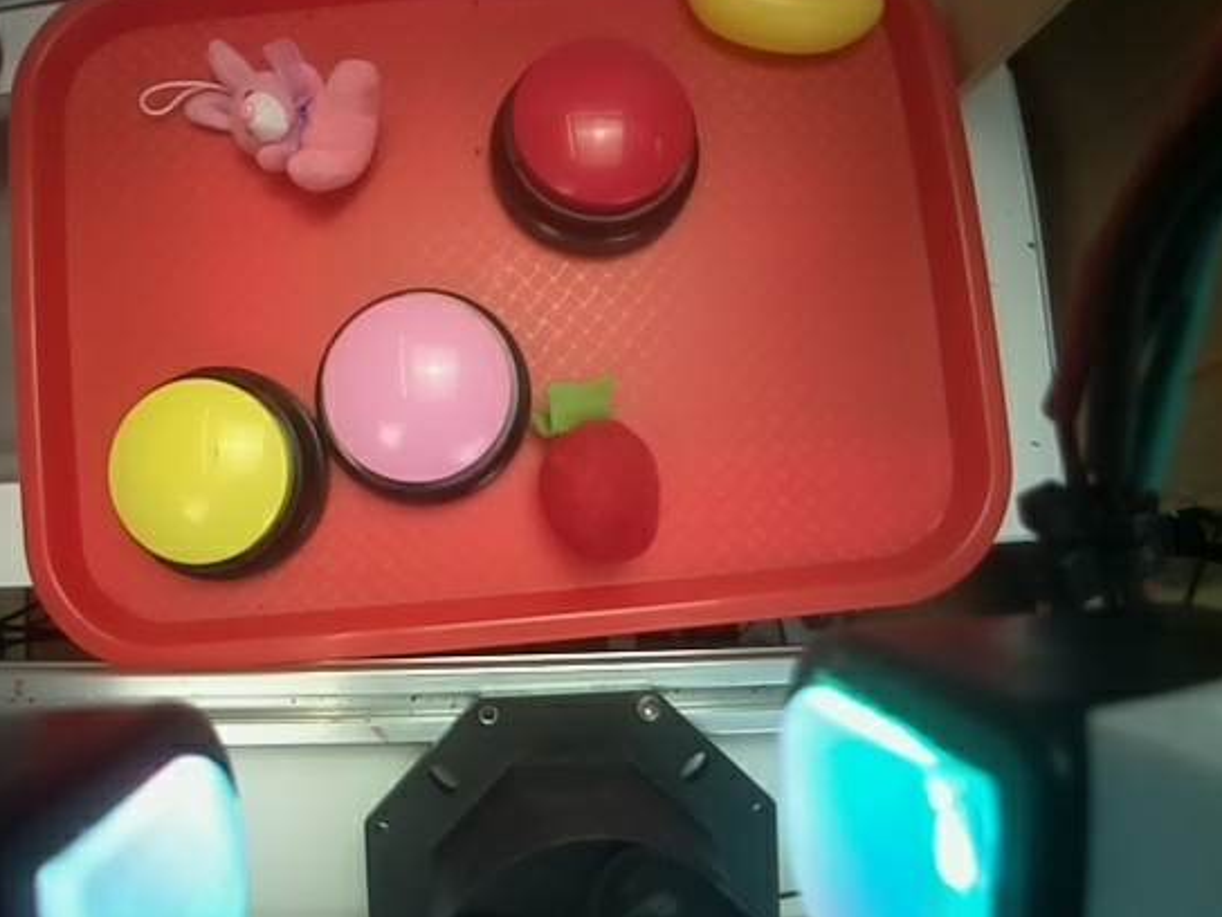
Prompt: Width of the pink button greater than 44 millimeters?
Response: Yes.

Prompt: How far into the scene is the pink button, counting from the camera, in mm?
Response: 279

